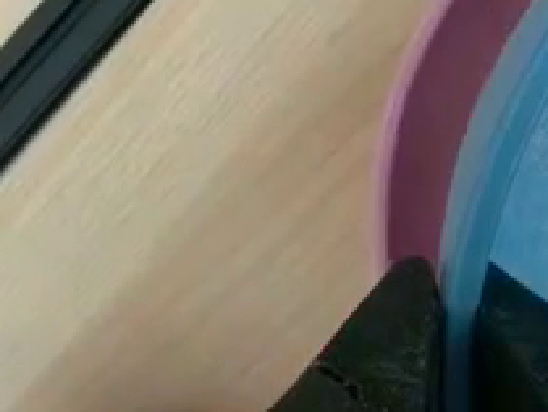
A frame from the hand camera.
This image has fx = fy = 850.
Say the depth of the spot at pixel (132,66). (Unit: metres)
0.214 m
Can you tell me whether the spot at pixel (169,137) or the spot at pixel (407,334) is closer to the camera?
the spot at pixel (407,334)
Estimate the true distance between the spot at pixel (407,334) and the spot at pixel (132,66). (Unit: metres)
0.149 m
Checking: how far is the spot at pixel (352,61) from my camera right now, in metres?
0.211 m
Less than 0.1 m between the lens and the spot at pixel (145,316)? Answer yes or no.
no
Work out how far the spot at pixel (336,64) is from the camera's viewpoint. (Unit: metres)
0.211 m
